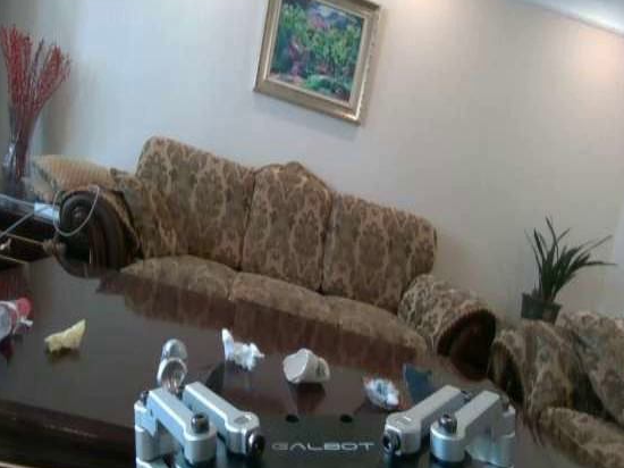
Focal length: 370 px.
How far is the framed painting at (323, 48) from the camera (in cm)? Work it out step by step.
Real size ≈ 78.7 cm
Edges: (263, 38), (371, 56)
Apparent size = √((371 − 263)² + (56 − 38)²) = 109 px
Distance = focal length × real size ÷ apparent size = 370 × 78.7 ÷ 109 = 267.1 cm
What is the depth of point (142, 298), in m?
1.23
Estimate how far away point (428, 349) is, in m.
1.94
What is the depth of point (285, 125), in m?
2.72
